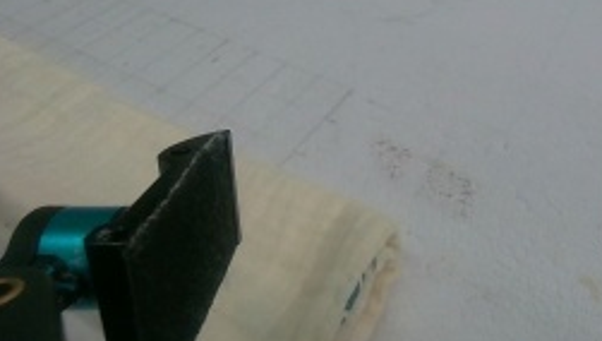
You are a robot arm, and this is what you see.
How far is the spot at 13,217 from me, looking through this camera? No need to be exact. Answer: About 7 inches
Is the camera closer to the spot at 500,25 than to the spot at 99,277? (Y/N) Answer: N
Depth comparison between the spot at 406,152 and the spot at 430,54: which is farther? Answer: The spot at 430,54
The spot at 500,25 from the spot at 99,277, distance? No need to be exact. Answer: About 11 inches
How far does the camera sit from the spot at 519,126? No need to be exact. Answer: About 9 inches
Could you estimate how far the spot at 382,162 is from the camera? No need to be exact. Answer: About 9 inches
